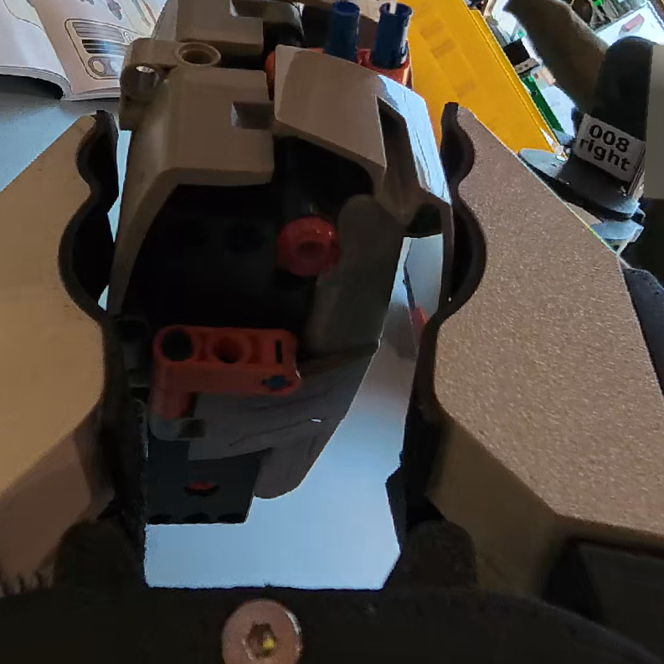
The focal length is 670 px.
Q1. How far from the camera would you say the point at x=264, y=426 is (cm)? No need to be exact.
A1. I'd say 13 centimetres.

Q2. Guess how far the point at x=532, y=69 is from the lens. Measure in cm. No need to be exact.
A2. About 150 centimetres.

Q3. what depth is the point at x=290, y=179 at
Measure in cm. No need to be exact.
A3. It's roughly 10 centimetres from the lens.

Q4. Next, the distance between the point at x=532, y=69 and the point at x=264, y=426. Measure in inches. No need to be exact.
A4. Straight line: 62 inches.

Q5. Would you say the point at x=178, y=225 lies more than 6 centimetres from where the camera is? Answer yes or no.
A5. yes

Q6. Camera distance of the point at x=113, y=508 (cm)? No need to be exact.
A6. I'd say 8 centimetres.

